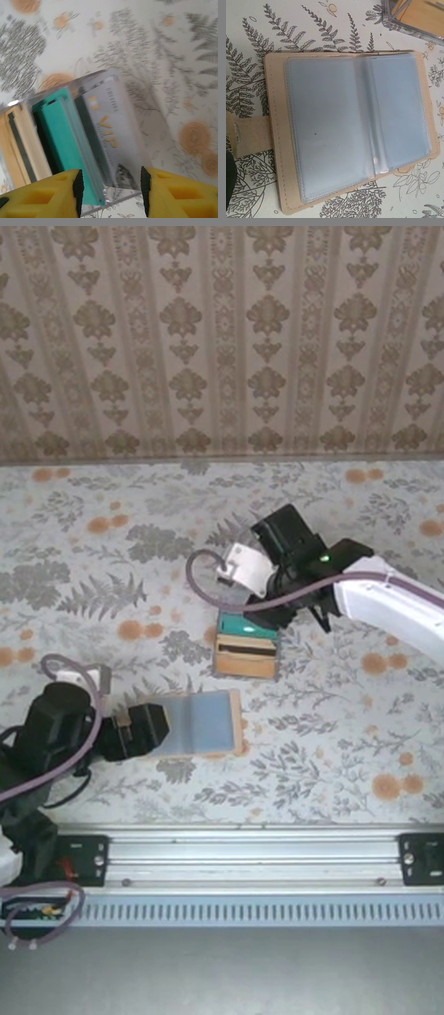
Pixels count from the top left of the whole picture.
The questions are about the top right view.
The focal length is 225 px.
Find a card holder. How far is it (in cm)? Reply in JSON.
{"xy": [355, 126], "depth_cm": 17.2}
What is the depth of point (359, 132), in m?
0.173
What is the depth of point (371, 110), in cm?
18.2
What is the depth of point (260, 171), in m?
0.138
